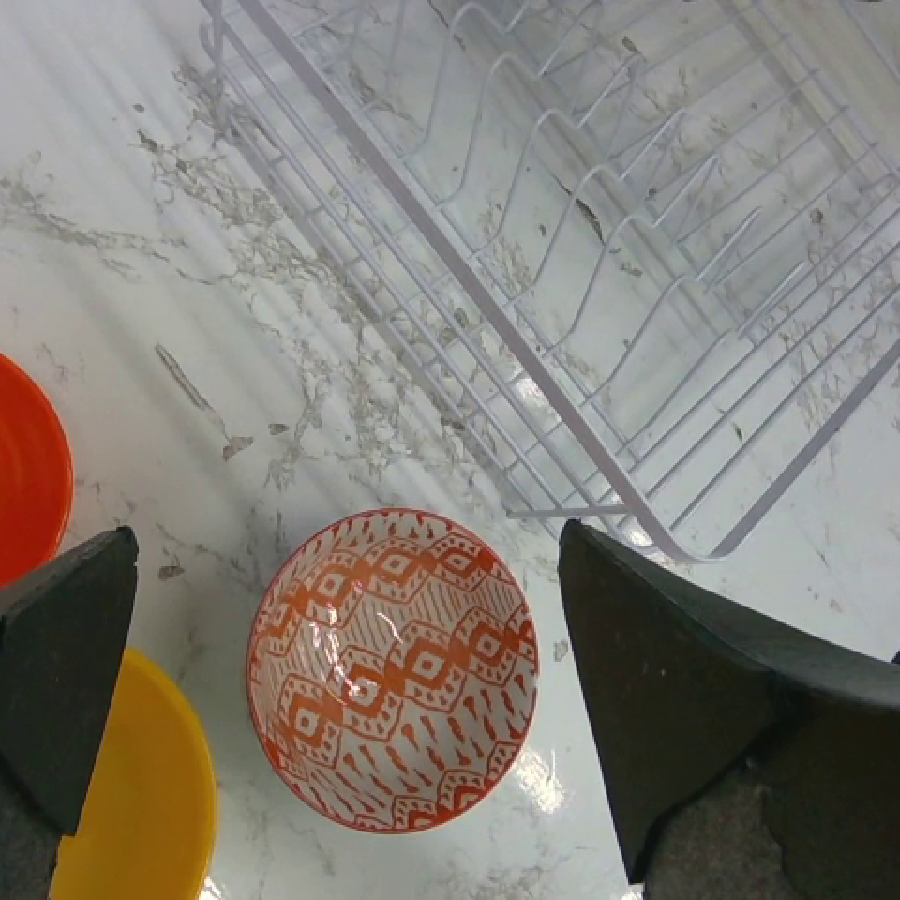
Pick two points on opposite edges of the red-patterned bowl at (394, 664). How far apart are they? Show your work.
Actual size ~ 11.7 cm
Edge pixels: (392, 509), (392, 833)
Size in pixels = 833 - 509 = 324 px
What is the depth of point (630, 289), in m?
0.41
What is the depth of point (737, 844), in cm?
8.0
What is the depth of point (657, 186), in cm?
43.6
